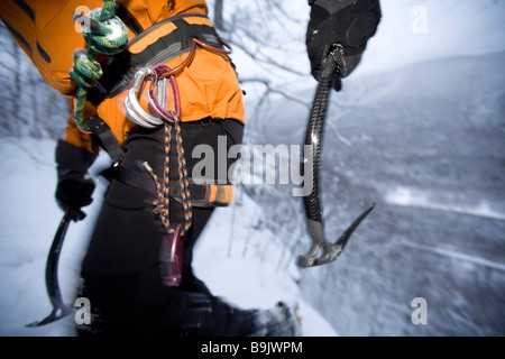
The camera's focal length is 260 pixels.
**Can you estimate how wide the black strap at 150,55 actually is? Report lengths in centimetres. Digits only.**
7.2

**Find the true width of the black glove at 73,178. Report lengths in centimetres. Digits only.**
11.9

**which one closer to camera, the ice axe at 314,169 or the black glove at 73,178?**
ice axe

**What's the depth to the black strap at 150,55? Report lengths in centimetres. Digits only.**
57.7

